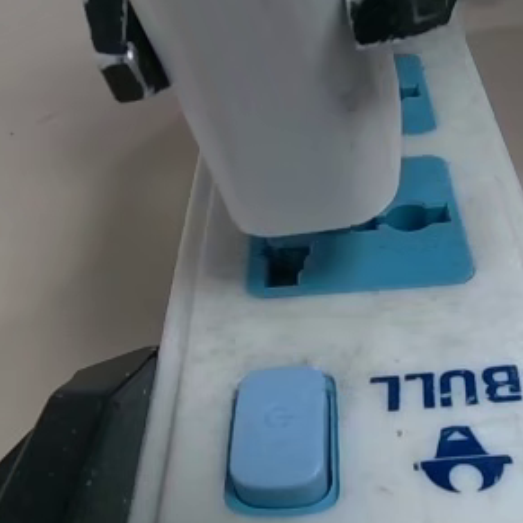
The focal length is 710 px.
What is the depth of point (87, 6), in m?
0.08
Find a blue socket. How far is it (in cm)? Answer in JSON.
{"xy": [428, 232], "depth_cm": 10.8}
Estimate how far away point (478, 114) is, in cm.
13.3
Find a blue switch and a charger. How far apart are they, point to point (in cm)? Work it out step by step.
Blue switch: at (279, 444), depth ≈ 8.1 cm
Charger: at (259, 62), depth ≈ 7.1 cm
Offset across the image ≈ 4.1 cm
Depth offset = 8.1 - 7.1 = 1.0 cm
Distance = √(offset across the image² + depth offset²) = √(4.1² + 1.0²) = 4.2 cm
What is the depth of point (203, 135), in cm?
8.1
